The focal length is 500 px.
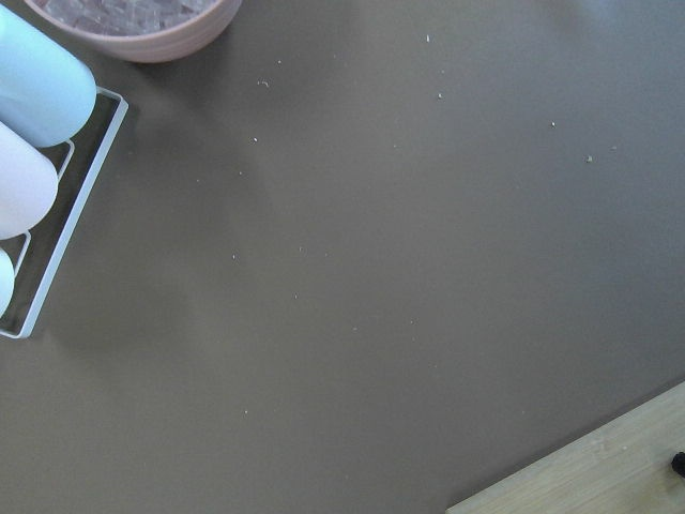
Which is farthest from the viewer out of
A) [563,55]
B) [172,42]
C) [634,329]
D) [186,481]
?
[563,55]

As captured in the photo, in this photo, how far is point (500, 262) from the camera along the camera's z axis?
0.460m

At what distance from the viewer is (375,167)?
0.466 meters

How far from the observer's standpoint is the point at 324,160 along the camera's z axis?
464mm

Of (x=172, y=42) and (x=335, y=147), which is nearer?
(x=172, y=42)

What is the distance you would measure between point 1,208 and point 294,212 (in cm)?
22.2

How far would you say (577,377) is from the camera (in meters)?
0.449

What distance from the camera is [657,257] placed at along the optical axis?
0.470m

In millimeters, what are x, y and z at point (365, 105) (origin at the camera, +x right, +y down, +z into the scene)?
(21, -147, 474)

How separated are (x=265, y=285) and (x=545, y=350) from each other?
259 mm

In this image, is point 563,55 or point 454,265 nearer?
point 454,265

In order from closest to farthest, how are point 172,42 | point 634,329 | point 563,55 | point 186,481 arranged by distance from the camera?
point 172,42 → point 186,481 → point 634,329 → point 563,55

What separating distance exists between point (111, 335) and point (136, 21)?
26.8cm

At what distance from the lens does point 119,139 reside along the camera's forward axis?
1.491 ft

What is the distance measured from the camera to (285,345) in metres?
0.438

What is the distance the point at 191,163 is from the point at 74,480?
0.288 m

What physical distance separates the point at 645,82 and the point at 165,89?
18.47 inches

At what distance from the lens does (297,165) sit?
0.461 metres

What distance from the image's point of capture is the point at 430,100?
1.570 feet

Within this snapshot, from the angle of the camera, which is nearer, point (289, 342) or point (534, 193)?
point (289, 342)

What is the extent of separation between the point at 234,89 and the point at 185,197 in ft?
0.370

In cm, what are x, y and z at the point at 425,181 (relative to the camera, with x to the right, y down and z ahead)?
(7.7, -7.4, 46.7)

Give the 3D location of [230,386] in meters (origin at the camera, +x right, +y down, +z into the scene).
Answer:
(-0.097, 0.109, 0.430)
